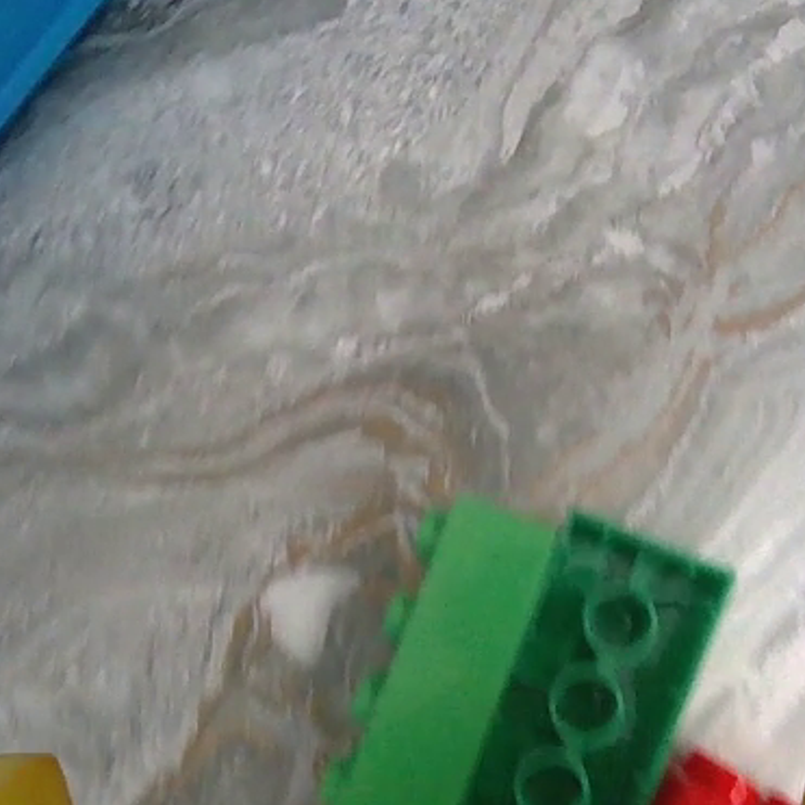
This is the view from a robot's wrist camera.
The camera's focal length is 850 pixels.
Where should a highlight box go to cover the green brick near (550, 708), right or left?
(a) left
(b) right

b

Is there more horizontal room between the green brick near (550, 708) and the left edge of the photo than between it and the right edge?
(a) no
(b) yes

b

